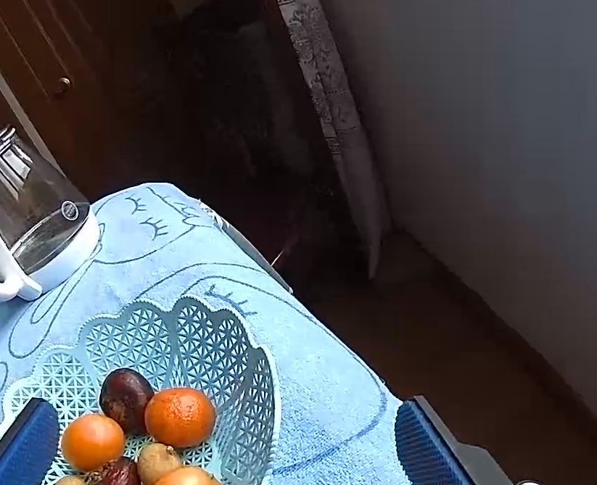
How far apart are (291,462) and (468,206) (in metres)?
0.766

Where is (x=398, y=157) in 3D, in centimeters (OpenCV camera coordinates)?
(24.6, -20.6, 105.3)

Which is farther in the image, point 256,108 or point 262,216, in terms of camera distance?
point 262,216

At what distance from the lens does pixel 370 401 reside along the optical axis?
23.0cm

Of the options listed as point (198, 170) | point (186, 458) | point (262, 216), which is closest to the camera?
point (186, 458)

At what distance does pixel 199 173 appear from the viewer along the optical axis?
192.3cm

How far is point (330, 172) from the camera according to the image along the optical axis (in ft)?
3.796

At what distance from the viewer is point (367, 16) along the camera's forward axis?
0.821 meters

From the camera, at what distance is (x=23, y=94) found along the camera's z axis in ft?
5.074

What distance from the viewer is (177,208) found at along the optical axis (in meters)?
0.522

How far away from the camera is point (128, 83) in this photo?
1691 millimetres

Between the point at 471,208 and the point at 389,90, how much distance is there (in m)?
0.301

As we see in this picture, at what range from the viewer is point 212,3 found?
104.9 cm

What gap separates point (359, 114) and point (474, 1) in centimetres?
56.9

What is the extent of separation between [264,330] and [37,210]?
31.9 centimetres

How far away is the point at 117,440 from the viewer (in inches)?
8.99

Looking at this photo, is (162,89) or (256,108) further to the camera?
(162,89)

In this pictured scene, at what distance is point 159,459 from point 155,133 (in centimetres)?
180.4

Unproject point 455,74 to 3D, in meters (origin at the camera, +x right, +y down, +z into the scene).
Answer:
(0.271, -0.282, 0.681)

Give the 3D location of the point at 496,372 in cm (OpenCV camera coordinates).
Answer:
(46.1, 28.0, 91.5)

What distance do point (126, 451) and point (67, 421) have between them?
0.176 feet

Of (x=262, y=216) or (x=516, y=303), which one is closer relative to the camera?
(x=516, y=303)

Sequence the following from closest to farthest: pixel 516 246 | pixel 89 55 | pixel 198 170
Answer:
pixel 516 246 < pixel 89 55 < pixel 198 170
